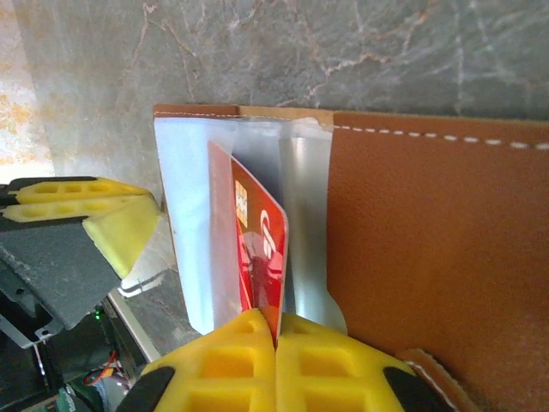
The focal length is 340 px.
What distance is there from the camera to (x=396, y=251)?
69mm

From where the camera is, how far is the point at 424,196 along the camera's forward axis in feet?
0.20

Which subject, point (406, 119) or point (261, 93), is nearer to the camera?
point (406, 119)

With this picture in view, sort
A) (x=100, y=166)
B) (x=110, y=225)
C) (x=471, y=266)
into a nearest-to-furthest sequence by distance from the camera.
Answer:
(x=471, y=266)
(x=110, y=225)
(x=100, y=166)

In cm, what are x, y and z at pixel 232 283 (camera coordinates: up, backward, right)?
(-2.8, -11.7, -1.6)

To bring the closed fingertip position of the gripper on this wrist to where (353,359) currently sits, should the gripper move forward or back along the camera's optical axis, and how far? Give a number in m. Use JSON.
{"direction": "back", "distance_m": 0.025}

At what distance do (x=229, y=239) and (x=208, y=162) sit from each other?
0.03 metres

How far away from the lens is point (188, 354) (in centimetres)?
6.8

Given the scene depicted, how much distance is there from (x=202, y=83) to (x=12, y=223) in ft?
0.32

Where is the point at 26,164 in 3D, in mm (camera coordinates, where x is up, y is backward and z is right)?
(65, -559, -424)

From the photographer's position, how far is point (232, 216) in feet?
0.35

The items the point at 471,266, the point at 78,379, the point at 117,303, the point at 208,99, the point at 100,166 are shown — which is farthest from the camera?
the point at 78,379

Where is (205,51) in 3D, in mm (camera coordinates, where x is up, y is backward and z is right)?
(51, -114, -25)

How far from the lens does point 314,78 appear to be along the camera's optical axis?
0.08 m

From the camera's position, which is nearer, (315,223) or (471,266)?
(471,266)

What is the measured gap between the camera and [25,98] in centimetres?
53.3

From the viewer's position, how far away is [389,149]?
6.5 centimetres

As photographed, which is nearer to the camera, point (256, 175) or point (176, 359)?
point (176, 359)

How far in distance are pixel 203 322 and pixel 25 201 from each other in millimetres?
103

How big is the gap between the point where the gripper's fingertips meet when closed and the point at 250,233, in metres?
0.03

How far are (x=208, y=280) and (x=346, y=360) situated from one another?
78 mm

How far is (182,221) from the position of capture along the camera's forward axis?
136mm

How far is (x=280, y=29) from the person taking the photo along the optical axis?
8.5 cm

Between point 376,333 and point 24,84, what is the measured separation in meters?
0.66

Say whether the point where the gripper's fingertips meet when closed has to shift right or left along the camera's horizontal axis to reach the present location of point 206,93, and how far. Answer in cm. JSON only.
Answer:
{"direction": "left", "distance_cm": 2.6}

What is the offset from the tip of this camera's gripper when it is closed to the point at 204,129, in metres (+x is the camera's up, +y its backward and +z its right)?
(0.061, -0.022, -0.026)

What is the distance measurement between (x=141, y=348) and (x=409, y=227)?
0.33 m
